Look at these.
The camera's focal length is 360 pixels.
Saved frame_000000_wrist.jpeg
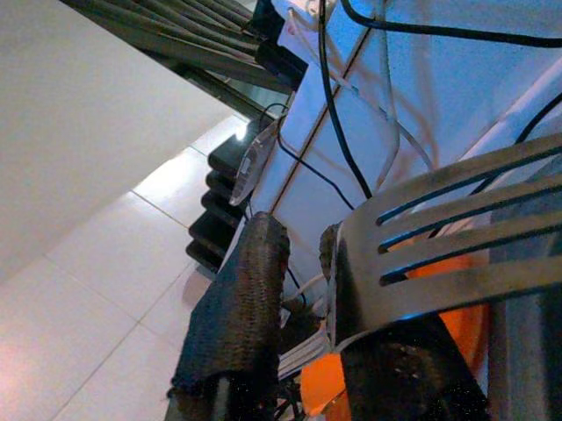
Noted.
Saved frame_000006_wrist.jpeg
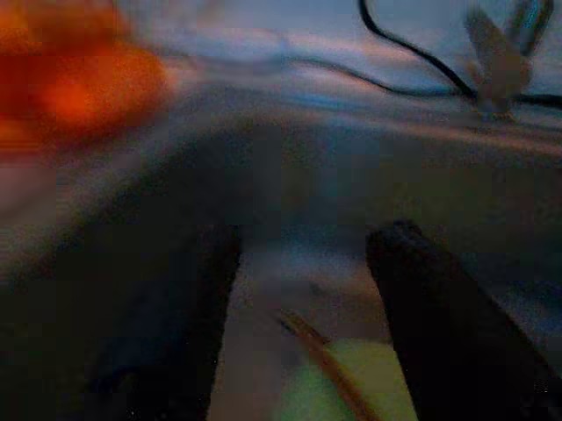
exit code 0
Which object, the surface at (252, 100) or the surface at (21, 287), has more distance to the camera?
The surface at (252, 100).
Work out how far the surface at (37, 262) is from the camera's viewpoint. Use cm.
About 14.2 centimetres.
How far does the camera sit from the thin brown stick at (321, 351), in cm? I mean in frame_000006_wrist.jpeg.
About 29.8 centimetres.
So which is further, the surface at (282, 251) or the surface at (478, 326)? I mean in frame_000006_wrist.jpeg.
The surface at (282, 251).
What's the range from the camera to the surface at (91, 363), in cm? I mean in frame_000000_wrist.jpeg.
About 73.8 centimetres.
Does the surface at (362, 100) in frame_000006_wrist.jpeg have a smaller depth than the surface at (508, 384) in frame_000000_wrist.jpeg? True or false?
False.
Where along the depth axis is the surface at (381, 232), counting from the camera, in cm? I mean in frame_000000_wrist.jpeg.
About 7.2 centimetres.
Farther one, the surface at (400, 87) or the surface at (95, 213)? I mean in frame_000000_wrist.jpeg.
The surface at (95, 213).
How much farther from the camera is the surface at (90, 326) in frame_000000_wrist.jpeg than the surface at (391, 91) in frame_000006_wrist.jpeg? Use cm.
43.8 centimetres.
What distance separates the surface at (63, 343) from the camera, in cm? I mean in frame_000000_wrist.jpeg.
About 74.4 centimetres.
